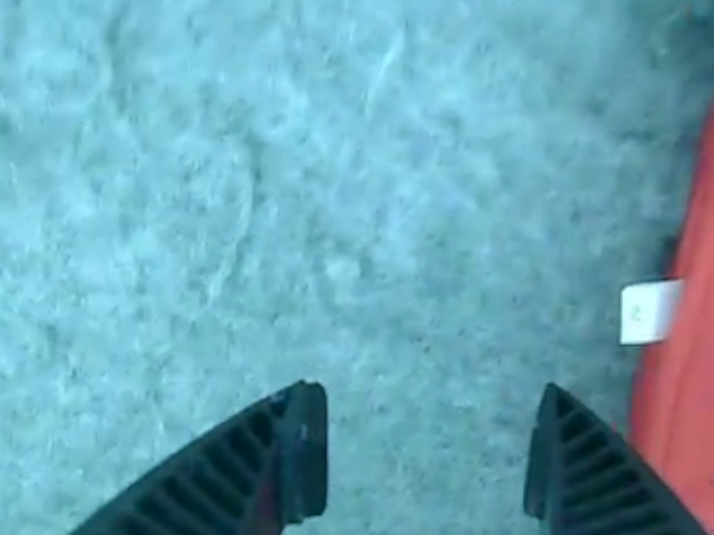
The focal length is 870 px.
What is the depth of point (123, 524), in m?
0.096
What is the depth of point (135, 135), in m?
0.225
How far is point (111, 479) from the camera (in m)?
0.256
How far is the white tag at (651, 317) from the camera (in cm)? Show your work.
Actual span ≈ 1.5 cm
Edge pixels: (651, 283), (651, 341)
Apparent span = 341 - 283 = 58 px
Depth = focal length * actual span / apparent span = 870 * 1.5 / 58 = 22.5 cm
